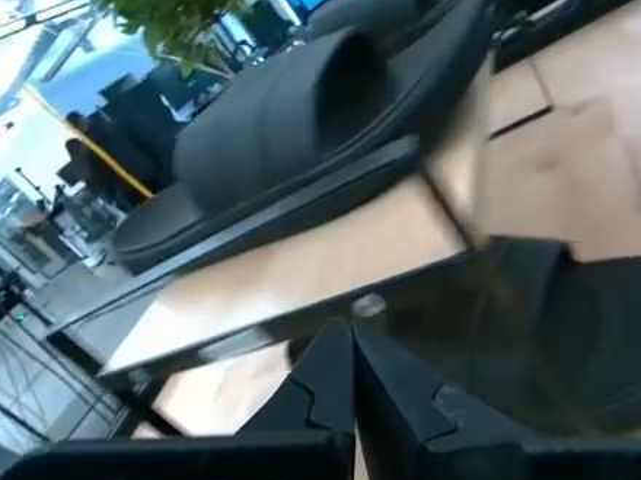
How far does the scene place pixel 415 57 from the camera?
0.19 metres

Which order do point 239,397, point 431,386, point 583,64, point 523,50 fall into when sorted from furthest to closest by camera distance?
point 523,50 > point 583,64 > point 239,397 > point 431,386

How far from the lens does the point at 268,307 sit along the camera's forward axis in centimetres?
16.4

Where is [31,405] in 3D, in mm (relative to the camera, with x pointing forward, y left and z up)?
(3062, 1948, -1113)

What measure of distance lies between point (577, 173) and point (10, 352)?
12.101 feet

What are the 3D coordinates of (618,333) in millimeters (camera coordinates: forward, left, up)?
(225, -141, -45)

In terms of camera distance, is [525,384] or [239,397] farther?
[239,397]

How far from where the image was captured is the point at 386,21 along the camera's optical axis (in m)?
0.30

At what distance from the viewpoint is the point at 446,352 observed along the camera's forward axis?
0.809 feet

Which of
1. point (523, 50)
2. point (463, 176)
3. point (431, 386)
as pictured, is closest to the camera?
point (431, 386)

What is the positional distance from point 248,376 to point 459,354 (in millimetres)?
249

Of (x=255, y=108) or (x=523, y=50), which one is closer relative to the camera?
(x=255, y=108)

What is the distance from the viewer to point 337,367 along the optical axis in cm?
7.9

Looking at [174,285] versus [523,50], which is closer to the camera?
[174,285]

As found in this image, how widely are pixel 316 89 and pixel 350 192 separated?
0.05 m

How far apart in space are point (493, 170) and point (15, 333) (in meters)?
3.59

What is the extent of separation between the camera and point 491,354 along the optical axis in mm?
233

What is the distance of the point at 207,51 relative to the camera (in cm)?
61.8

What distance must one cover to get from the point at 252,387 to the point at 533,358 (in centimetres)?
26.4

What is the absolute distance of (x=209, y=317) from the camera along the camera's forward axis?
188 mm

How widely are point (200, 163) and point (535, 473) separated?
7.21 inches

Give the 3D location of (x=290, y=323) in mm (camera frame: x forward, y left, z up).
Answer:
(158, 10, -28)

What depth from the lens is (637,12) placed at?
547 millimetres
